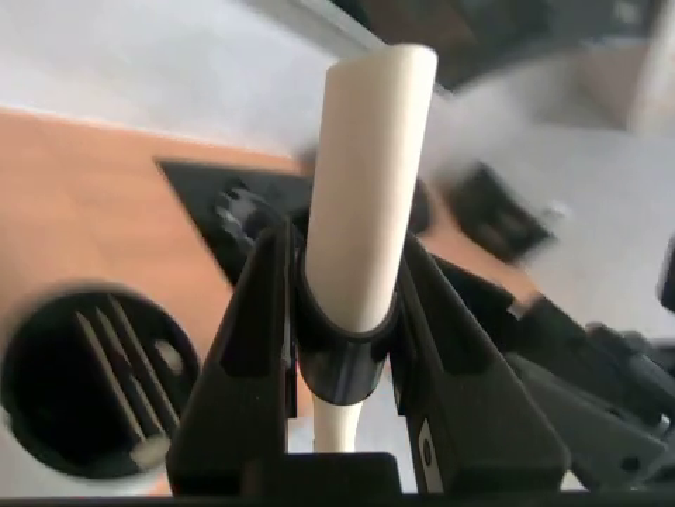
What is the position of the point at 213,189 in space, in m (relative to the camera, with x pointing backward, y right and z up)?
(-0.897, -0.249, 0.128)

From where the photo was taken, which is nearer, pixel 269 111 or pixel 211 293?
pixel 211 293

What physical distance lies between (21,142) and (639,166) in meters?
2.06

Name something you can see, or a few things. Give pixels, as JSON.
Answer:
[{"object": "cream handle", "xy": [363, 197]}]

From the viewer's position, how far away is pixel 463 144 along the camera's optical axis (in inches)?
70.74

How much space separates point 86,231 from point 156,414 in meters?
0.41

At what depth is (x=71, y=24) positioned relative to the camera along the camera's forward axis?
598 mm

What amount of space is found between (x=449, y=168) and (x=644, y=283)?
2.886ft

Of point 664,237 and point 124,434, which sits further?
point 664,237

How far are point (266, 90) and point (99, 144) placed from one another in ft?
1.29

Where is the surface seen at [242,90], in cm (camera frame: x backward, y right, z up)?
(-95.0, -20.1, 34.2)

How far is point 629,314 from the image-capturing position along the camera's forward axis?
6.179 ft

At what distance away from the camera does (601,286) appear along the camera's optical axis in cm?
193.1

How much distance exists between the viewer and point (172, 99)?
0.84m

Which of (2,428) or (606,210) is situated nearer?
(2,428)

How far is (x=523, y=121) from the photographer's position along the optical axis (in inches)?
77.03

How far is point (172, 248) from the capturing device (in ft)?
2.36

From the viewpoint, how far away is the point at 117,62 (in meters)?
0.70
